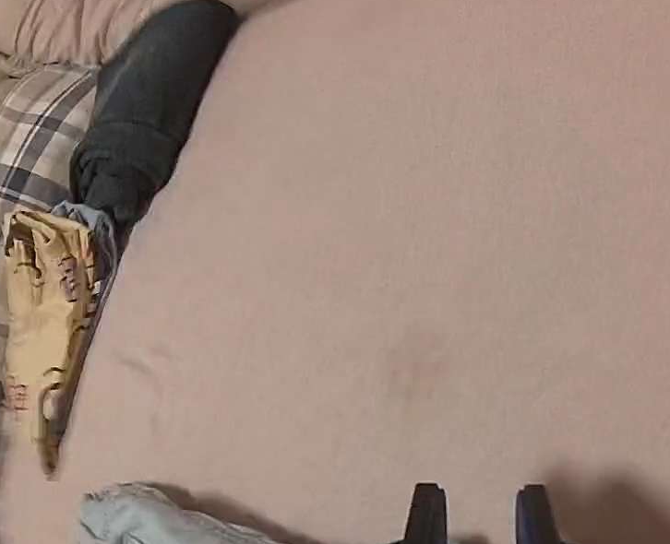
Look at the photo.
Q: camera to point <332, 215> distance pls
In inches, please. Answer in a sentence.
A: The distance between the lens and point <332, 215> is 10.8 in.
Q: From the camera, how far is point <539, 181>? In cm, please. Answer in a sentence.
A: The z-distance from the camera to point <539, 181> is 19.3 cm.
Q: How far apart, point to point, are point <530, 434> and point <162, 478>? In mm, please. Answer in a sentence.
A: A straight line from point <530, 434> to point <162, 478> would be 231 mm long.
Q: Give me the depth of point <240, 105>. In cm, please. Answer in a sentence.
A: The depth of point <240, 105> is 43.7 cm.
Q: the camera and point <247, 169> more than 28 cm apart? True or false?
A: True.
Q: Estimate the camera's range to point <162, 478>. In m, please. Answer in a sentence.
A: From where the picture was taken, point <162, 478> is about 0.308 m away.
